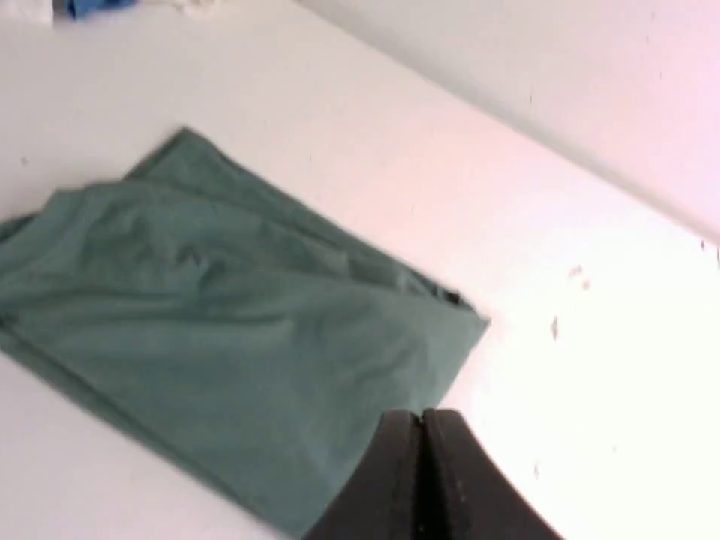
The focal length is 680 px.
Measured from the camera, the point at (613, 375) is 567 mm away.
Looking through the camera, the point at (646, 287) is about 623 mm away.
From the lens, the point at (454, 372) is about 530 mm away.
The camera is separated from the point at (661, 268) by 637 mm.
The straight-line distance between the point at (613, 375) and the point at (299, 33) is 473 mm.
The distance of the point at (646, 287) from the point at (580, 32) is about 239 mm.
Out of the point at (299, 33) and the point at (188, 326), closest to the camera is the point at (188, 326).
The point at (580, 32) is at a depth of 551 mm.
